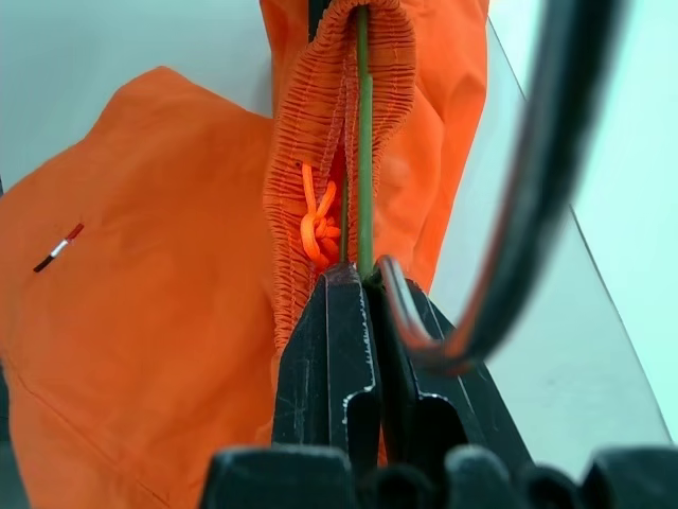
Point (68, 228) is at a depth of 23.8 cm.
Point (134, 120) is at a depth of 26.8 cm.
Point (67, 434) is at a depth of 20.6 cm.
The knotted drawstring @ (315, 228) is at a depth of 12.0 cm.
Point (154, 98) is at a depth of 27.6 cm.
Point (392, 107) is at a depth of 11.8 cm.
